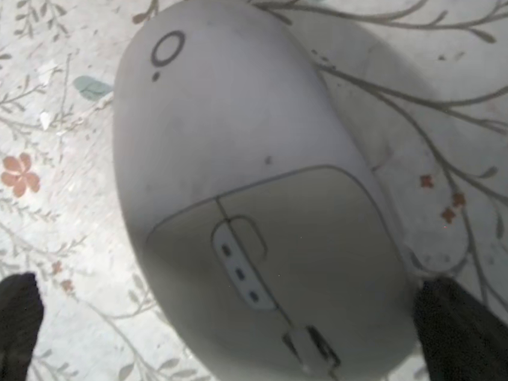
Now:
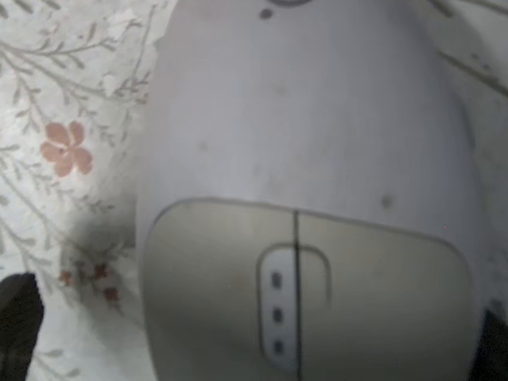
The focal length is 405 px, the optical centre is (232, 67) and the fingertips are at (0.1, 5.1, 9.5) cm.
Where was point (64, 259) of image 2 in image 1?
[29, 262]
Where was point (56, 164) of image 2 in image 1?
[14, 188]
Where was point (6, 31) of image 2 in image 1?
out of view
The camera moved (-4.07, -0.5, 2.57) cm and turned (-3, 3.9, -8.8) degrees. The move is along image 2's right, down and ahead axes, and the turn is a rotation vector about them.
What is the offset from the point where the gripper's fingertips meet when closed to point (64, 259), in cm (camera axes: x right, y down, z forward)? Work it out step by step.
In image 1: (29, 262)
Lens distortion: small
With the camera's turn undone = (29, 262) rotated by (3, -3.9, 8.8) degrees = (-29, 208)
Disparity in x = -29 − 64 = -93 px
Pixels from centre = -29 − 232 = -261 px
Depth = (focal length × move right − pixels from centre × move ahead) / disparity = (405 × (-4.07) − (-261) × 2.57) / (-93) = (-1648.35 − (-670.77)) / (-93) = -977.58 / (-93) = 10.5 cm
Right of the camera ≈ -4.4 cm
Down from the camera ≈ 4.6 cm
Offset = (right, down, depth) − fingertips = (-4.4, 4.6, 10.5) − (0.1, 5.1, 9.5) = (-4.5, -0.5, 1.0) cm
Is that point where the fingertips would close? maybe
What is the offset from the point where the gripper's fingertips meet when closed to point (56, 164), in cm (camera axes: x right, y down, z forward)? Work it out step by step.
In image 1: (14, 188)
Lens distortion: small
With the camera's turn undone = (14, 188) rotated by (3, -3.9, 8.8) degrees = (-35, 132)
Disparity in x = -35 − 56 = -91 px
Pixels from centre = -35 − 232 = -267 px
Depth = (focal length × move right − pixels from centre × move ahead) / disparity = (405 × (-4.07) − (-267) × 2.57) / (-91) = (-1648.35 − (-686.19)) / (-91) = -962.16 / (-91) = 10.6 cm
Right of the camera = (x − centre x) × depth / focal length = (56 − 232) × 10.6 / 405 = -4.6 cm
Down from the camera = (y − centre y) × depth / focal length = (164 − 67) × 10.6 / 405 = 2.5 cm
Offset = (right, down, depth) − fingertips = (-4.6, 2.5, 10.6) − (0.1, 5.1, 9.5) = (-4.7, -2.6, 1.1) cm
Is that point where the fingertips would close? no
